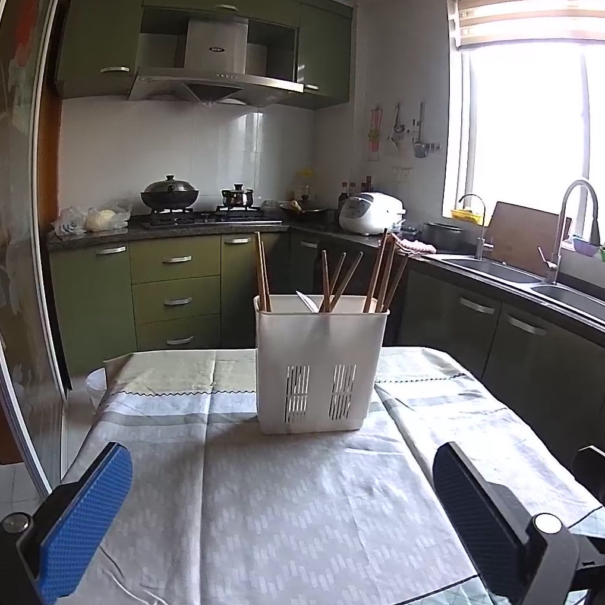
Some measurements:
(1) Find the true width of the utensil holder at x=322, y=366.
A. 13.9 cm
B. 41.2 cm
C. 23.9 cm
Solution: A. 13.9 cm
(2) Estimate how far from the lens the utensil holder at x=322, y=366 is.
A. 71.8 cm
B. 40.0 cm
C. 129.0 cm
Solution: B. 40.0 cm
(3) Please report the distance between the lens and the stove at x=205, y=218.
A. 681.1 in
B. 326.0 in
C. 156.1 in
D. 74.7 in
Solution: D. 74.7 in
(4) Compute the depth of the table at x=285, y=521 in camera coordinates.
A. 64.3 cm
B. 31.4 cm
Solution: B. 31.4 cm
